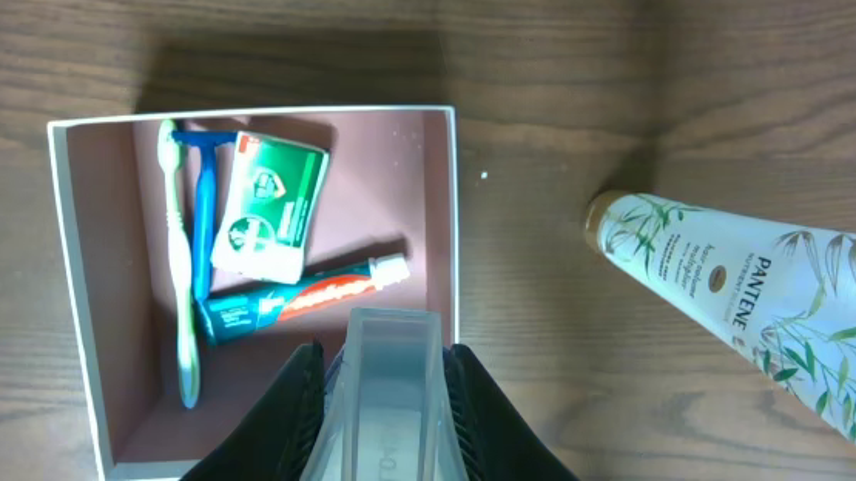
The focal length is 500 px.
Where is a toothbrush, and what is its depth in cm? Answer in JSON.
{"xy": [167, 148], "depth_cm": 30.2}
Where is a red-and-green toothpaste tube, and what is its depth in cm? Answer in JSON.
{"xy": [236, 313], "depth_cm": 33.3}
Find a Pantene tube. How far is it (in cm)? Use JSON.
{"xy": [775, 281], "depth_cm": 20.3}
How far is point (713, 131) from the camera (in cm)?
34.6
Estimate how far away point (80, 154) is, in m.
0.252
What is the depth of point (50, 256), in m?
0.330
